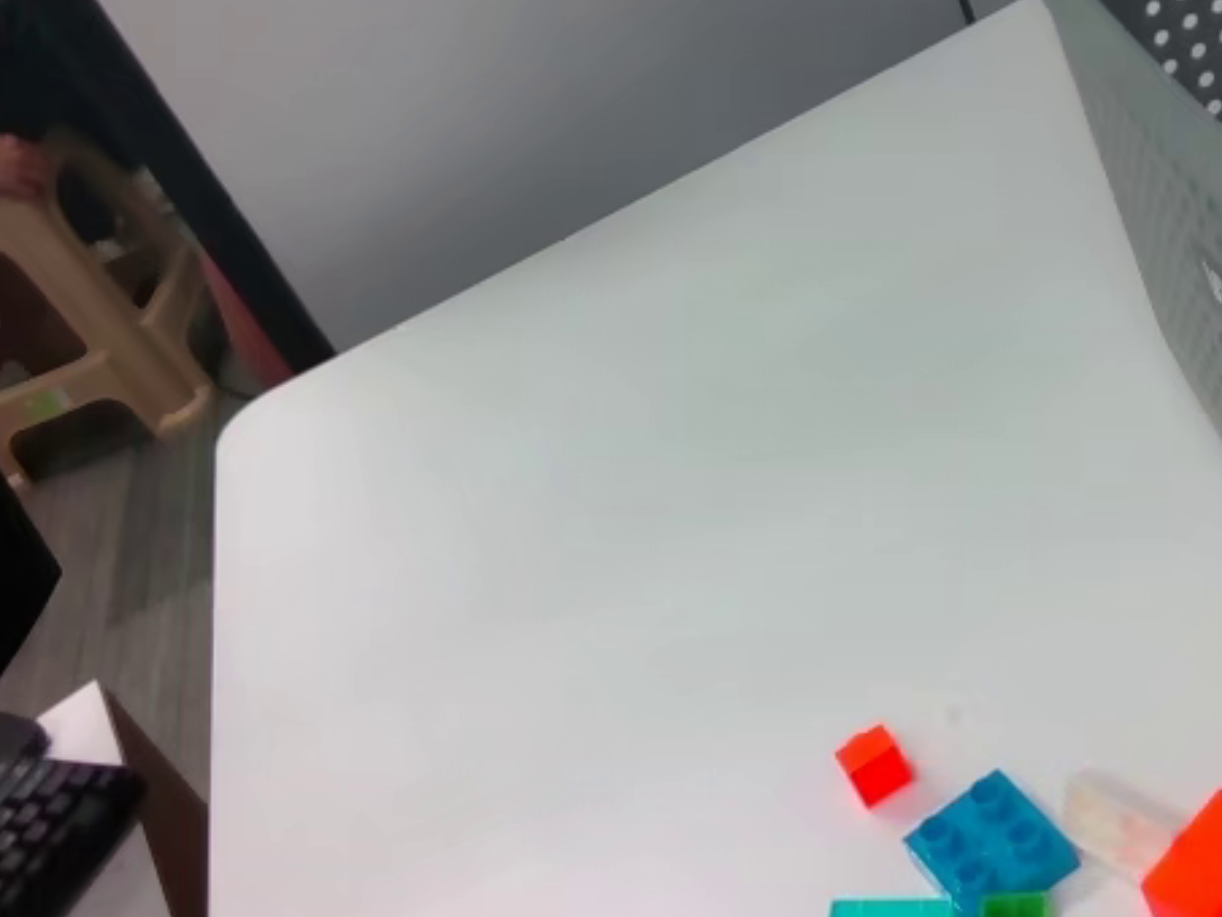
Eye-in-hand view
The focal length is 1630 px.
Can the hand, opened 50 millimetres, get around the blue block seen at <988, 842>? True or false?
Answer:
True
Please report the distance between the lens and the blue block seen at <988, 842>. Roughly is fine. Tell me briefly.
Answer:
Looks like 399 millimetres.
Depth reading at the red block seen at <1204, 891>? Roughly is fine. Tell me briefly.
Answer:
The red block seen at <1204, 891> sits about 360 millimetres away.
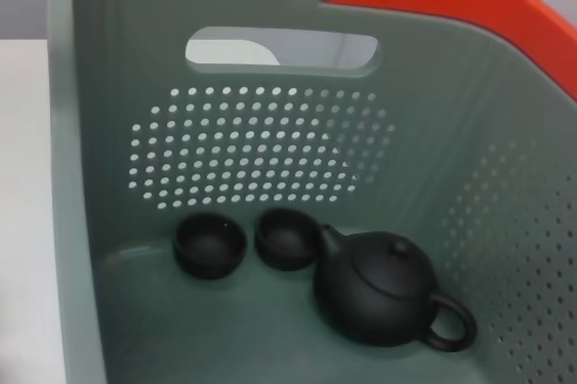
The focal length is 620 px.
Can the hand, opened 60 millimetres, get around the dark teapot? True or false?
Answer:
False
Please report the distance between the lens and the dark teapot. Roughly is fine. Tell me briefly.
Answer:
Looks like 378 millimetres.
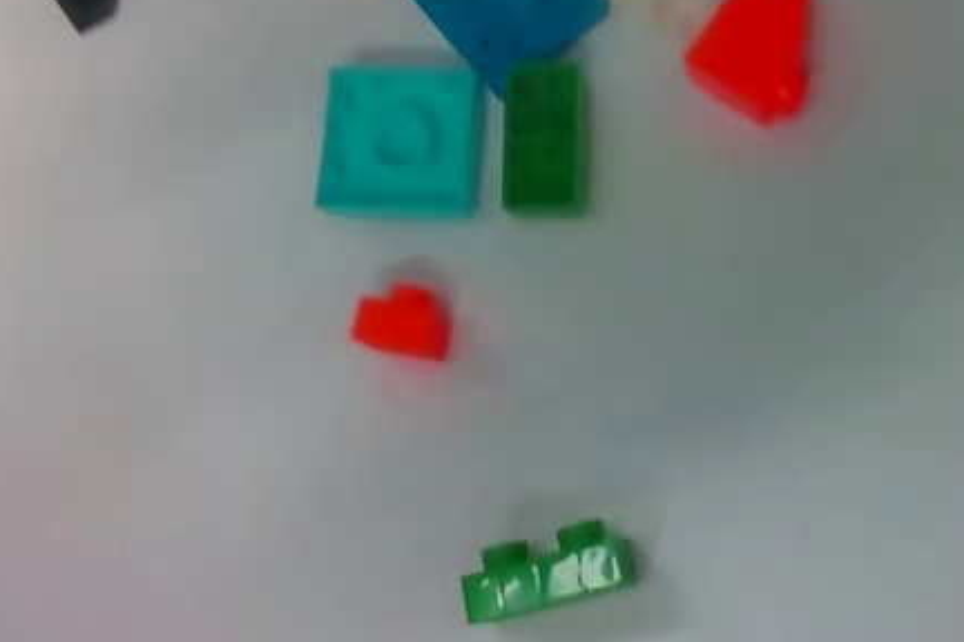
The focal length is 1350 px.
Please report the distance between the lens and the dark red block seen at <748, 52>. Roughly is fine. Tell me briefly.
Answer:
Looks like 276 millimetres.
